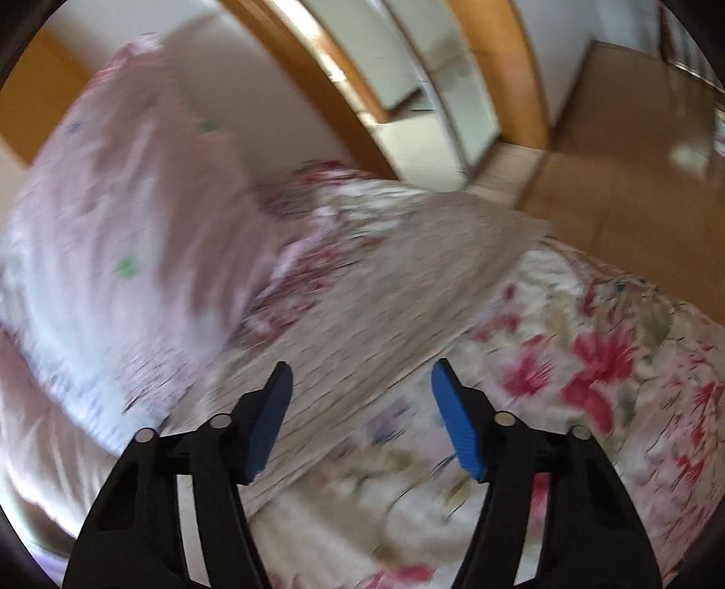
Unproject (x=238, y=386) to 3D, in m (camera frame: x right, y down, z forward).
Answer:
(-0.104, 0.078, 0.210)

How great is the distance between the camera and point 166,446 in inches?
2.42

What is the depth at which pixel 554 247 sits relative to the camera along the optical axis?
4.90 inches

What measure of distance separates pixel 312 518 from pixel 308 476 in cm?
2.7

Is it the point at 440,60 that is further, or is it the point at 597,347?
the point at 440,60

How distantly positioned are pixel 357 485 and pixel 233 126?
1.268ft

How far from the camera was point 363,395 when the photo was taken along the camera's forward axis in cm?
14.7

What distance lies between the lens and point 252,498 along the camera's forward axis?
14.8cm

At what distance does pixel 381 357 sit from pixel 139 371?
249 millimetres

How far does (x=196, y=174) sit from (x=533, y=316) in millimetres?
281

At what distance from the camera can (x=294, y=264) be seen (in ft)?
0.780

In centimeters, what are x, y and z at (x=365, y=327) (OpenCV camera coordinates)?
(0.2, 2.0, 16.9)

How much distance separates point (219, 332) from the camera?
0.807 feet

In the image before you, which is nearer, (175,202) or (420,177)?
(175,202)

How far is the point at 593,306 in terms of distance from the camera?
0.326 ft

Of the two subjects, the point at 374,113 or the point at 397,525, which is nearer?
the point at 397,525

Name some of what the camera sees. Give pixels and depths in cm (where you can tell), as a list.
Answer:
- bedspread (589, 363): 9.0 cm
- pale pillow (113, 236)

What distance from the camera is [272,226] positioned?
0.832 ft
